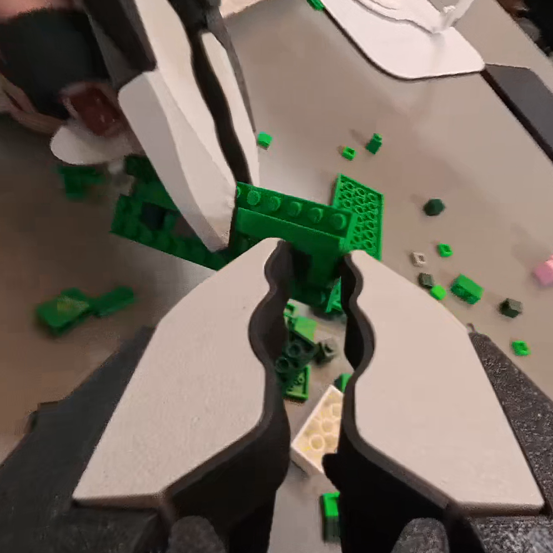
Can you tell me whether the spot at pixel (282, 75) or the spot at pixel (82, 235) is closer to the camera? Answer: The spot at pixel (82, 235)
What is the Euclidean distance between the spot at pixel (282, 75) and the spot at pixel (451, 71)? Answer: Approximately 19.1 centimetres
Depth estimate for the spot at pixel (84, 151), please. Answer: Approximately 16.3 centimetres
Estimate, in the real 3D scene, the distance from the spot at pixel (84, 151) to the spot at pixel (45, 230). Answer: Approximately 4.8 centimetres
